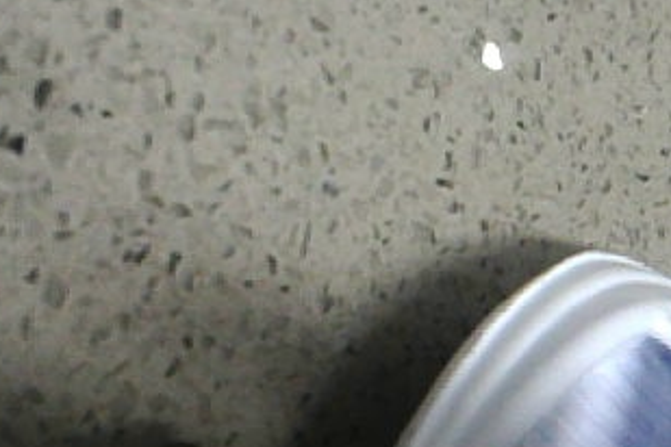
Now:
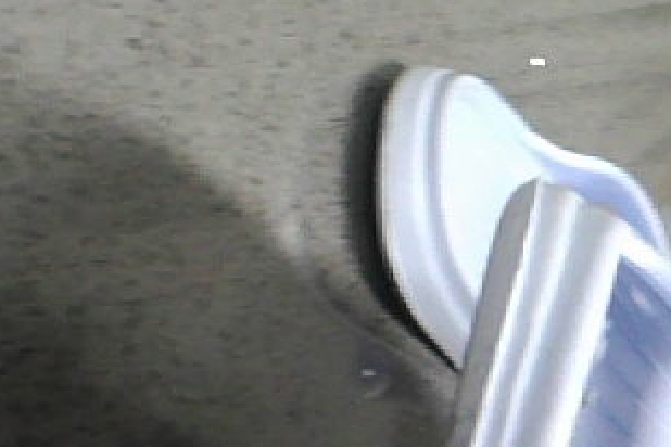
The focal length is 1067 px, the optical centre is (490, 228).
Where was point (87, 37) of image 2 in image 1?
out of view
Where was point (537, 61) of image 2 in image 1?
out of view
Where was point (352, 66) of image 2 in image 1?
out of view
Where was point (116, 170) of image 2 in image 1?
out of view
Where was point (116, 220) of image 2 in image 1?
out of view
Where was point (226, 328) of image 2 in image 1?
out of view
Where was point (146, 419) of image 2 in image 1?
out of view
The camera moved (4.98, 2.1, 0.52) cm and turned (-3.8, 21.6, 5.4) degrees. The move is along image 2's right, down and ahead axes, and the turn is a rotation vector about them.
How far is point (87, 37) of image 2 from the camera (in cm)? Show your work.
In image 1: out of view, so can't triangulate
Estimated depth ≈ 21.5 cm
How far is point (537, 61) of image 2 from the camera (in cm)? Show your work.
In image 1: out of view, so can't triangulate
Estimated depth ≈ 45.3 cm
